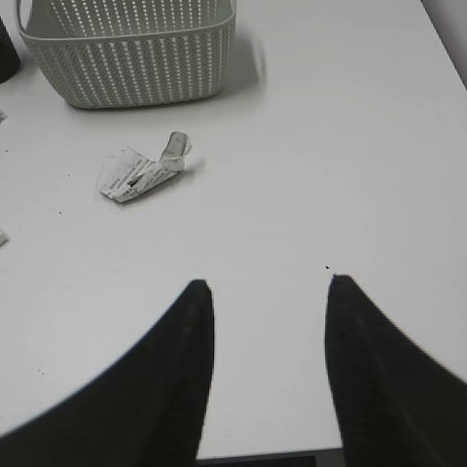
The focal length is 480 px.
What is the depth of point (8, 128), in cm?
48.7
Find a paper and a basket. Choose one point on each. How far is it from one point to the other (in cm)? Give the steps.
Paper: at (144, 170), depth ≈ 43.0 cm
Basket: at (128, 50), depth ≈ 44.5 cm
Difference across the image ≈ 11.4 cm
Depth difference = 44.5 - 43.0 = 1.5 cm
Distance = √(difference across the image² + depth difference²) = √(11.4² + 1.5²) = 11.5 cm
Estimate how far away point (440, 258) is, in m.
0.40
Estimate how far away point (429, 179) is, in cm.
45.3
